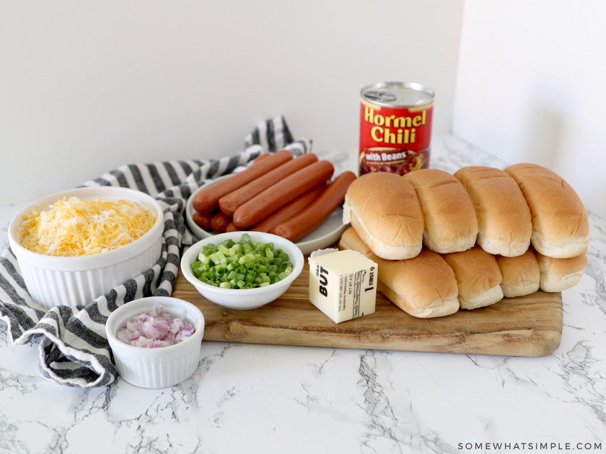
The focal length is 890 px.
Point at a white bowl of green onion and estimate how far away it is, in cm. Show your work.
Pixel: (242, 267)
Opposite edges: (181, 270), (302, 266)
Size in the image = √((302 - 181)² + (270 - 266)²) = 121 px
Actual size ≈ 10.3 cm
Distance = focal length · actual size / size in the image = 890 · 10.3 / 121 = 75.8 cm
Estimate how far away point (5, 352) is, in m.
0.726
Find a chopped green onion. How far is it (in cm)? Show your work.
Pixel: (242, 264)
Opposite edges: (191, 266), (291, 263)
Size in the image = √((291 - 191)² + (266 - 263)²) = 100 px
Actual size ≈ 8.6 cm
Distance = focal length · actual size / size in the image = 890 · 8.6 / 100 = 76.5 cm
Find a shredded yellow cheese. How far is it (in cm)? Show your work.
Pixel: (85, 226)
Opposite edges: (21, 233), (156, 218)
Size in the image = √((156 - 21)² + (233 - 218)²) = 136 px
Actual size ≈ 11.7 cm
Distance = focal length · actual size / size in the image = 890 · 11.7 / 136 = 76.6 cm
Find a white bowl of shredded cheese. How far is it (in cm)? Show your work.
Pixel: (85, 242)
Opposite edges: (18, 263), (163, 218)
Size in the image = √((163 - 18)² + (263 - 218)²) = 152 px
Actual size ≈ 13.1 cm
Distance = focal length · actual size / size in the image = 890 · 13.1 / 152 = 76.7 cm
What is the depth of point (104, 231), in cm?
76.1
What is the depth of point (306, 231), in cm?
85.5
